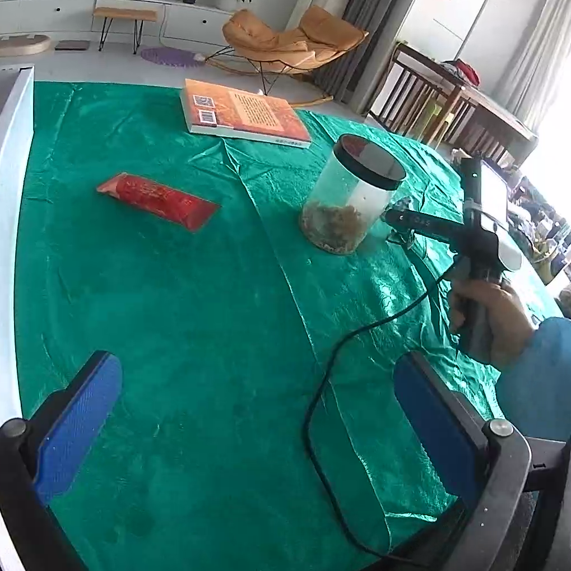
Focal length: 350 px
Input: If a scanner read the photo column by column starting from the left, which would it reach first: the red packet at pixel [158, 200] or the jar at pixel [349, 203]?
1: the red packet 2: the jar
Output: 1: the red packet
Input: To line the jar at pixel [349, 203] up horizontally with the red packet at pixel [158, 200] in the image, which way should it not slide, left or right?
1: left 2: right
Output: 2: right
